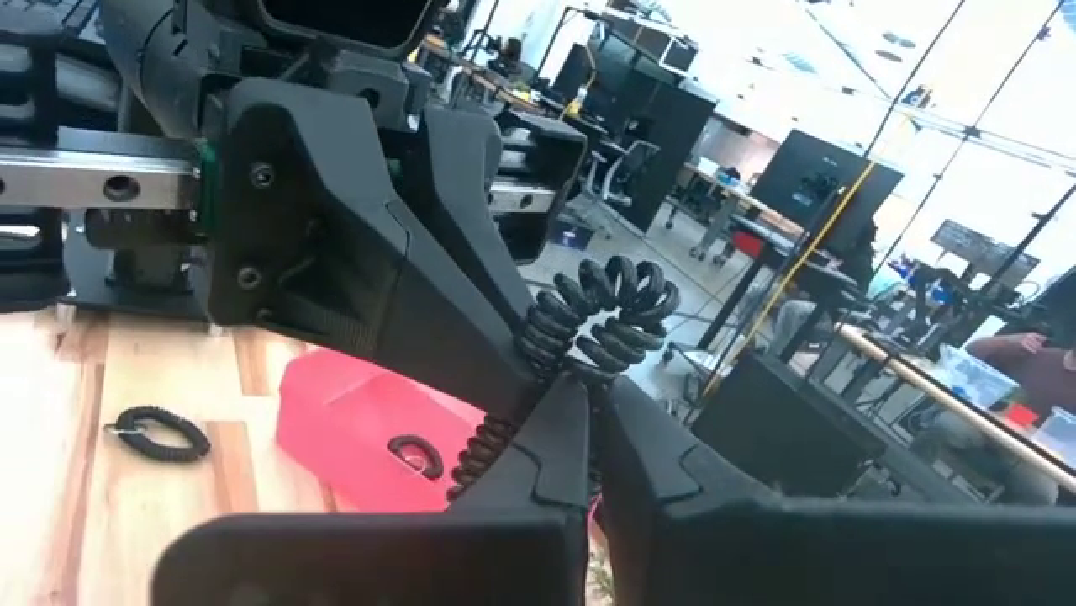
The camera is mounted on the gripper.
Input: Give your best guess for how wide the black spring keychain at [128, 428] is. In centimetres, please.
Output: Approximately 3 centimetres
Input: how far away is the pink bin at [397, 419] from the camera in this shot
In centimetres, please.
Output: Approximately 51 centimetres
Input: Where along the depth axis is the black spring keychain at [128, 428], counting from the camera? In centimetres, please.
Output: Approximately 37 centimetres
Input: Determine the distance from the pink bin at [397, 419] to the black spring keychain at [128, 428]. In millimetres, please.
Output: Approximately 210 millimetres
